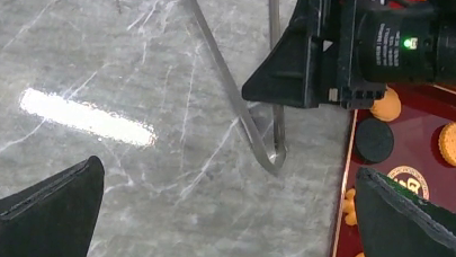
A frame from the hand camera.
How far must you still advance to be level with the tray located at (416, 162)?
about 183 millimetres
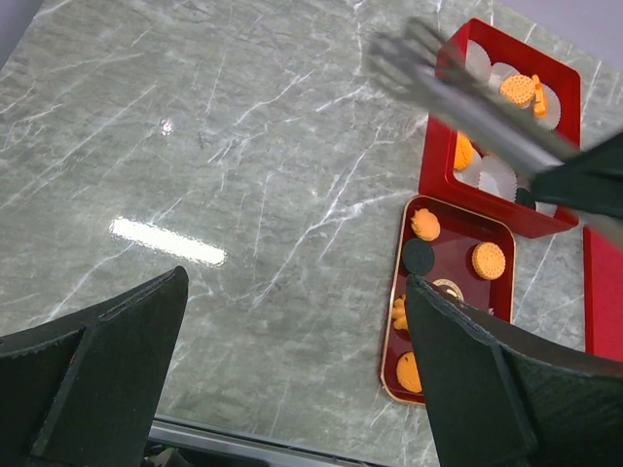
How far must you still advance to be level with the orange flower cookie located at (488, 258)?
about 207 millimetres
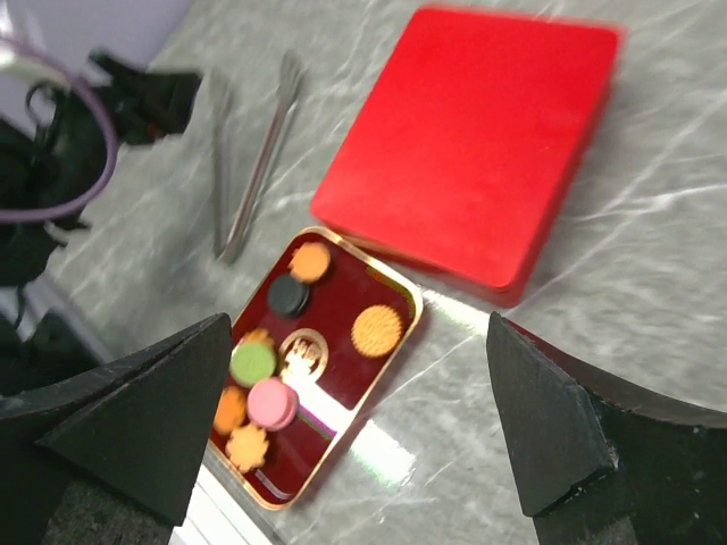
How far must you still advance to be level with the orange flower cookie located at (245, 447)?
about 58 millimetres
